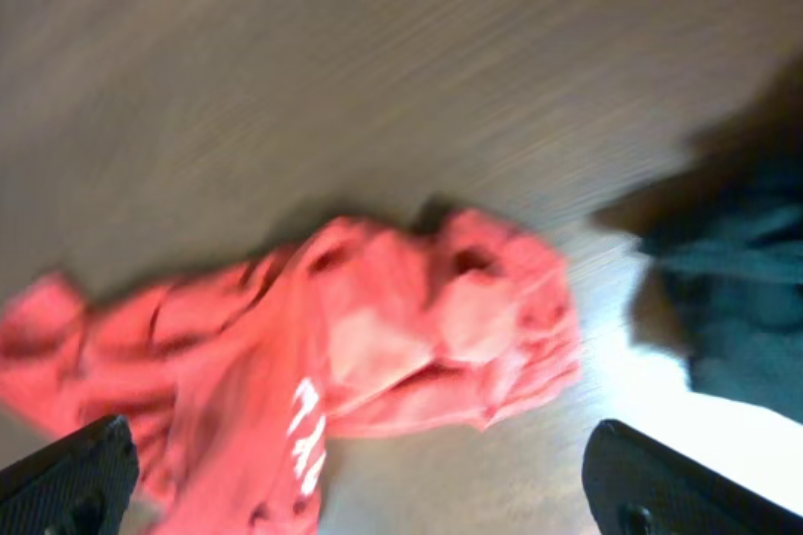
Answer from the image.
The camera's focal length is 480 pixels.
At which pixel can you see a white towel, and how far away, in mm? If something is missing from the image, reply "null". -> null
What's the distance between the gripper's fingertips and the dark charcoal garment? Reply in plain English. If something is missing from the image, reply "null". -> Distance from the fingertips to the dark charcoal garment: 318 millimetres.
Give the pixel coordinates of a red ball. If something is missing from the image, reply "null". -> null
